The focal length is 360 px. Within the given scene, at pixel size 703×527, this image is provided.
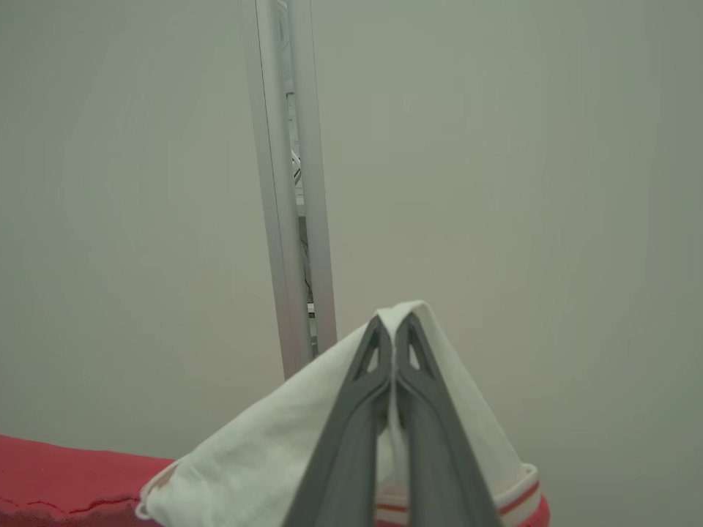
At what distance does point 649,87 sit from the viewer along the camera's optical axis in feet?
1.038

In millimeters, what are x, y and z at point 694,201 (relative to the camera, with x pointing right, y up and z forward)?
(324, 60, 308)

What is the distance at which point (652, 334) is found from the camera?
13.08 inches

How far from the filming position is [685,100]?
1.000 feet

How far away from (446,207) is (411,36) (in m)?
0.169

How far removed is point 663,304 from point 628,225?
0.288 ft

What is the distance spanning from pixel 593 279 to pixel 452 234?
15.5 cm

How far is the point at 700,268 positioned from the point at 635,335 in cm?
8.7

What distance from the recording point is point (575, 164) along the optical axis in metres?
0.350

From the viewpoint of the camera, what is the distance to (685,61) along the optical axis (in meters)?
0.302

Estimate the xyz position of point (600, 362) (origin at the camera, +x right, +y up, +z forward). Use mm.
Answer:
(269, -107, 357)

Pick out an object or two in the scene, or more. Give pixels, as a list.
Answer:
- grey post [290,184]
- white sleeve [250,454]

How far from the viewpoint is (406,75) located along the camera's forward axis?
1.228 feet

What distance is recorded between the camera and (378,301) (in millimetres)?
418

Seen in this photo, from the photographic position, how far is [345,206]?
15.94 inches
